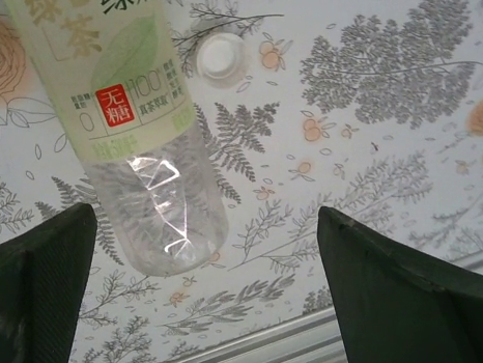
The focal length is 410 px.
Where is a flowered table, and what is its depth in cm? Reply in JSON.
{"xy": [413, 5], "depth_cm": 24.6}
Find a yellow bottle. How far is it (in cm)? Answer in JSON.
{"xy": [96, 57], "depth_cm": 15.9}
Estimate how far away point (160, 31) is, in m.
0.171
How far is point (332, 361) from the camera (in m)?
0.376
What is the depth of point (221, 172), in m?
0.262
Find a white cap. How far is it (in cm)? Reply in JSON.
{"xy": [221, 57], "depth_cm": 22.6}
